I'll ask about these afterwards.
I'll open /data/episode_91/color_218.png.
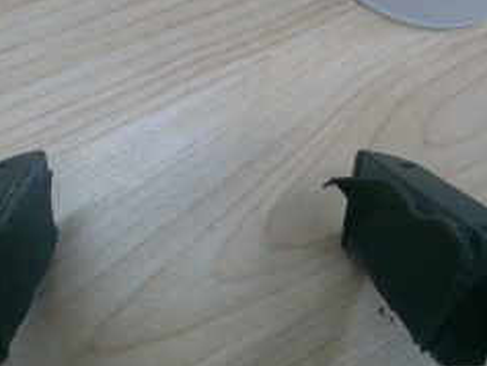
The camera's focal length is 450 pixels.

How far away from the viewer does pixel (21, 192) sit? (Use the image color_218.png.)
7.5 cm
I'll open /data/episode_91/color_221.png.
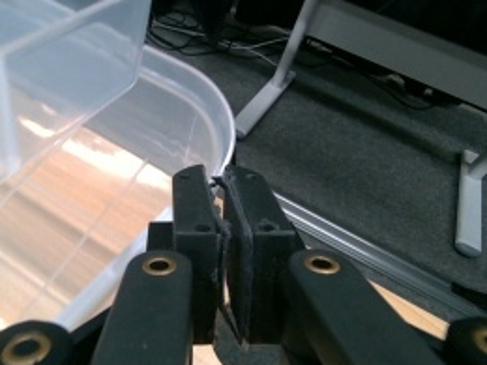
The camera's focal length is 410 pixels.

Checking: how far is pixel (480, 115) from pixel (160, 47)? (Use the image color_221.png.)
136.7 cm
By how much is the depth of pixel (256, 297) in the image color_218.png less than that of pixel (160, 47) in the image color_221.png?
147.6 cm
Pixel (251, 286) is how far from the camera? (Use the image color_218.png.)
10.3 cm
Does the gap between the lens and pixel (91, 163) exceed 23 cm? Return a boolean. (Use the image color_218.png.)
false
